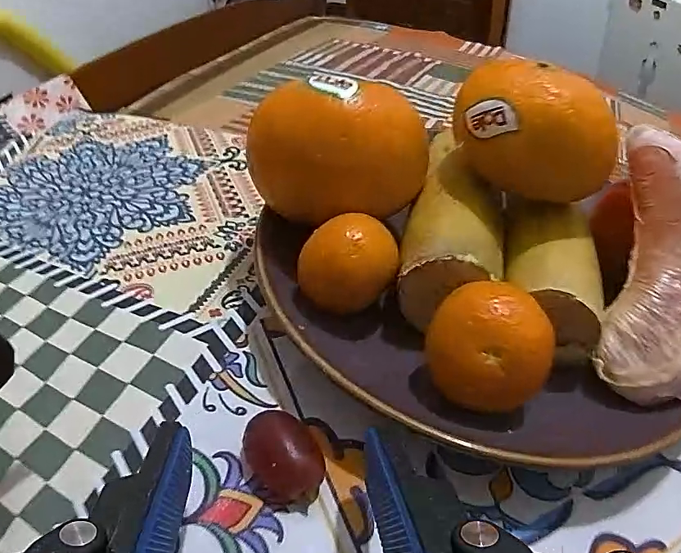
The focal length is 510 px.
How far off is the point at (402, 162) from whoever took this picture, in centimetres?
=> The camera is 16.7 centimetres from the point at (402, 162).
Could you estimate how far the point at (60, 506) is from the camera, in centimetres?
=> 12.2 centimetres from the camera.
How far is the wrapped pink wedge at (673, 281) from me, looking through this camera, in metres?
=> Roughly 0.147 metres.
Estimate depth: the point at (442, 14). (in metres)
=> Roughly 2.408 metres from the viewpoint.
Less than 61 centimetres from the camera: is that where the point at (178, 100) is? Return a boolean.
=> False
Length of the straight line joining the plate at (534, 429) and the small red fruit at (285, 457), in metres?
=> ~0.073 metres
